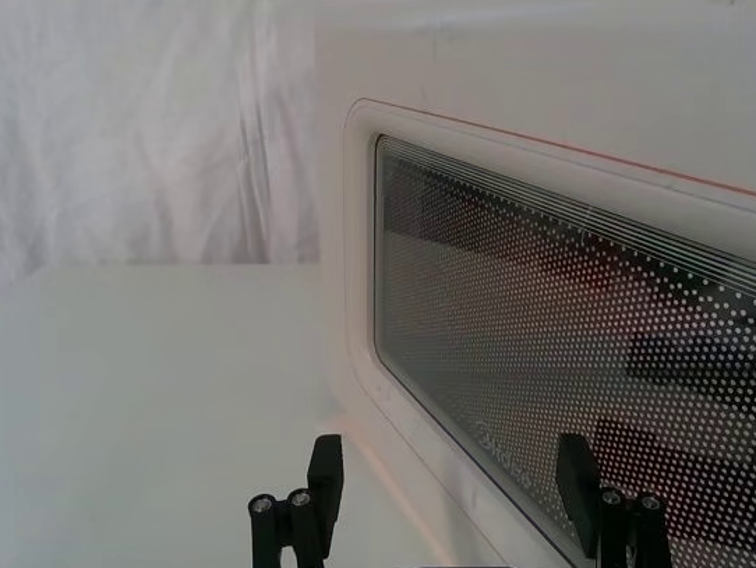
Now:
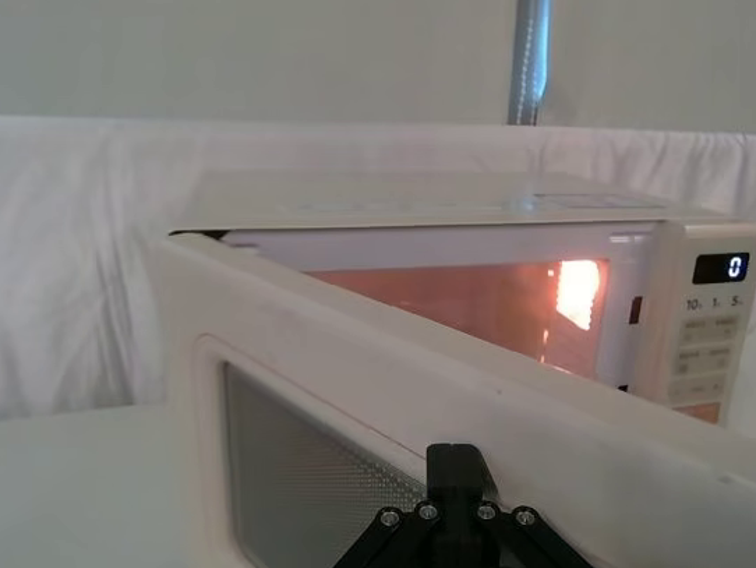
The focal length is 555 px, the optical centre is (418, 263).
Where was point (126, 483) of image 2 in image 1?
[265, 322]
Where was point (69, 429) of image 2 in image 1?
[214, 277]
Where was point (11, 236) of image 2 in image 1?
[167, 94]
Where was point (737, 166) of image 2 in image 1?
out of view
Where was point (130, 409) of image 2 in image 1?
[268, 267]
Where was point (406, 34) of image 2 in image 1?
out of view
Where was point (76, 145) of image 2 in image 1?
[224, 3]
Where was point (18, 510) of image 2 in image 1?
[174, 331]
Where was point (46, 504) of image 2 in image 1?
[197, 330]
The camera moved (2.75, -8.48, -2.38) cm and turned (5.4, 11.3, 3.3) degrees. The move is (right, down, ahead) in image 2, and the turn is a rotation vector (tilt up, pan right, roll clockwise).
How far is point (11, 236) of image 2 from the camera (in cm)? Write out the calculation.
In image 1: (167, 94)
Lens distortion: small
Corrected for the turn = (167, 94) rotated by (-5.4, -11.3, -3.3) degrees = (19, 152)
Parallax in y = 152 - 236 = -84 px
Pixels from centre = 152 - 263 = -111 px
Depth = (focal length × move down - pixels from centre × move ahead) / parallax = (555 × (-8.48) - (-111) × (-2.38)) / (-84) = (-4706.4 - 264.18) / (-84) = -4970.58 / (-84) = 59.2 cm
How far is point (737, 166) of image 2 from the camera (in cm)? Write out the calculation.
In image 1: out of view, so can't triangulate
Depth by eye ≈ 85.9 cm
